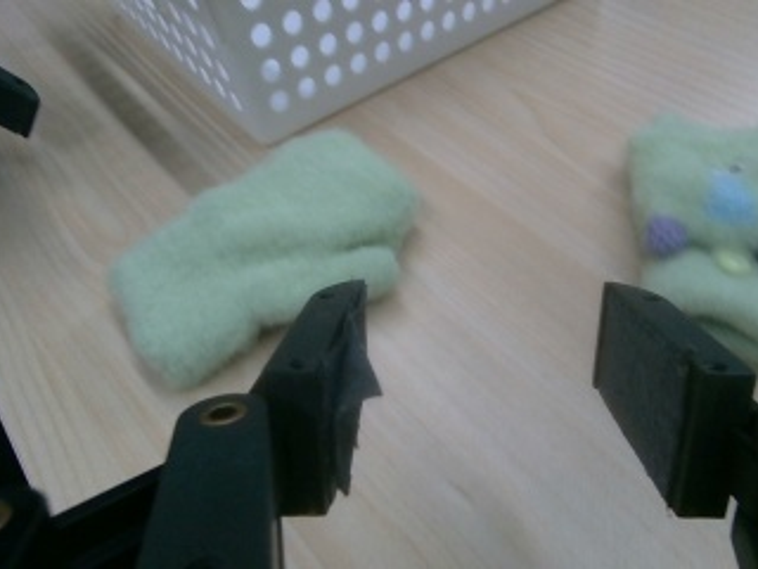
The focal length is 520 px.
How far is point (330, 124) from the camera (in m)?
0.259
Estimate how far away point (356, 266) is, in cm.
18.9
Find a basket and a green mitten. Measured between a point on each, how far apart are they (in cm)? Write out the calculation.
Basket: at (283, 60), depth ≈ 22.2 cm
Green mitten: at (294, 231), depth ≈ 19.0 cm
Difference across the image ≈ 7.9 cm
Depth difference = 22.2 - 19.0 = 3.2 cm
Distance = √(difference across the image² + depth difference²) = √(7.9² + 3.2²) = 8.5 cm
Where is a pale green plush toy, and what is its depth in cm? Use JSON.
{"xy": [737, 228], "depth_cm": 18.6}
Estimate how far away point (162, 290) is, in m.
0.177
